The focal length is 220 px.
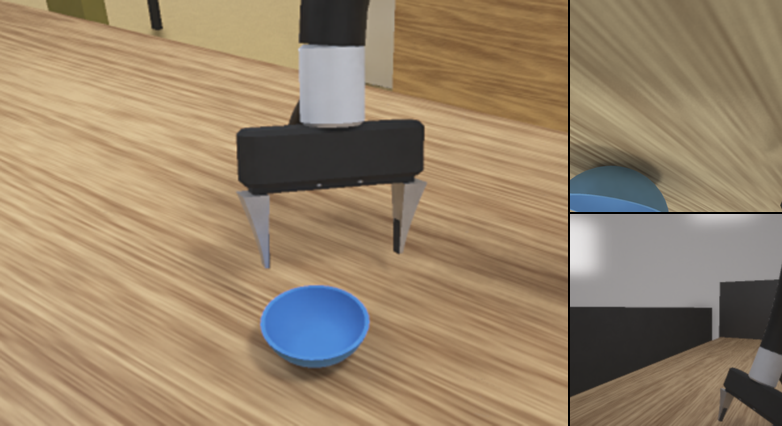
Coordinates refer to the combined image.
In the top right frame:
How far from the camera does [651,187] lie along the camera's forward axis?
14.1 centimetres

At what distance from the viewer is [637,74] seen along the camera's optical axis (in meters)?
0.078

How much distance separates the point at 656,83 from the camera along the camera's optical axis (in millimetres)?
81

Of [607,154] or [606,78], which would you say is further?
[607,154]

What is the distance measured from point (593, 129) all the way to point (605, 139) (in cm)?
1.1

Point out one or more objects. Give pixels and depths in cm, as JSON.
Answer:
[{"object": "bowl", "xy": [611, 188], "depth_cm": 12.3}]

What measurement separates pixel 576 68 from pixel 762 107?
7.1cm

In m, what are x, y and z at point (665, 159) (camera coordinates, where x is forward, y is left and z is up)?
(0.135, 0.006, -0.033)

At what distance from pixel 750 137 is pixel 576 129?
0.088 metres

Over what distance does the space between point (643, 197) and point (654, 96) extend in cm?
7.1

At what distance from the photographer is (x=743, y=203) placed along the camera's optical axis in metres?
0.190

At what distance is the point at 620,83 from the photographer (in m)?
0.083

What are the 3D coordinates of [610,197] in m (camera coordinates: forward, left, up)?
(0.119, 0.036, -0.050)

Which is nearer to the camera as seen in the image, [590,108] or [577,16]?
[577,16]

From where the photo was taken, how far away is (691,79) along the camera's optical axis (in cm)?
7.8

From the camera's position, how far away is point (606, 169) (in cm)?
13.9

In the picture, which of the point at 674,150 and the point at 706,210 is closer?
the point at 674,150

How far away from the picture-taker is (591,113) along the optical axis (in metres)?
0.102
